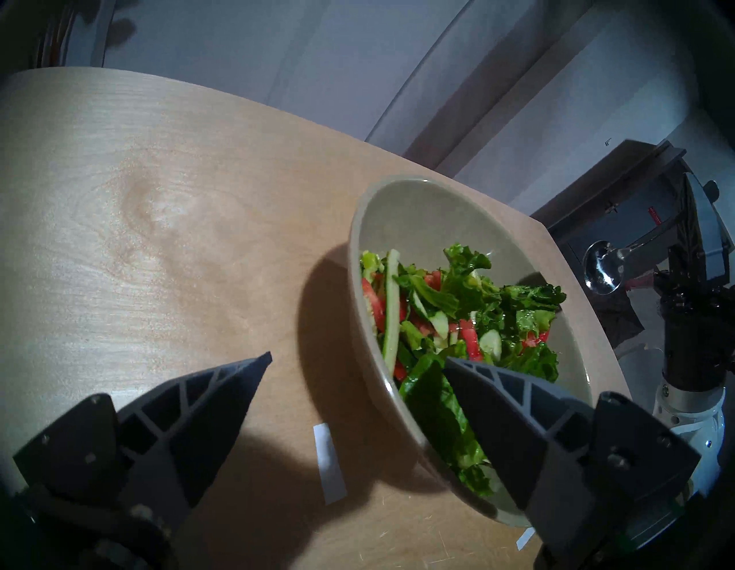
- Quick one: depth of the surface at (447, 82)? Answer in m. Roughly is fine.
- 1.5 m
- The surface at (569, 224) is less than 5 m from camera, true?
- Yes
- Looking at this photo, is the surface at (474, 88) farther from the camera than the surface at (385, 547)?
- Yes
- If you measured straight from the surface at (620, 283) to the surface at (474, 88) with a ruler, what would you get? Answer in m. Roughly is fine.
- 1.9 m
